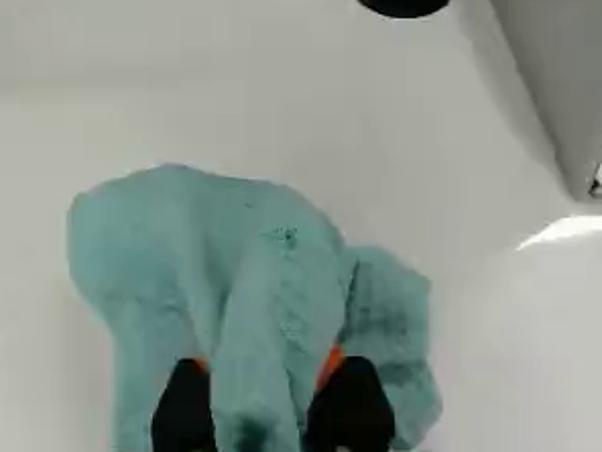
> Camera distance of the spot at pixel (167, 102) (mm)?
Its depth is about 361mm.
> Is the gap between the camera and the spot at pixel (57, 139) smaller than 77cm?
Yes
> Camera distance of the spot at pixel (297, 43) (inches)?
It's 15.7in away.
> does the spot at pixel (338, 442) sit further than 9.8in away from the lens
No
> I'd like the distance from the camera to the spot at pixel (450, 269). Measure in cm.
30.1cm, roughly.
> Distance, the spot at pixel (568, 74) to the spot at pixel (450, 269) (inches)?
Straight line: 5.1in.
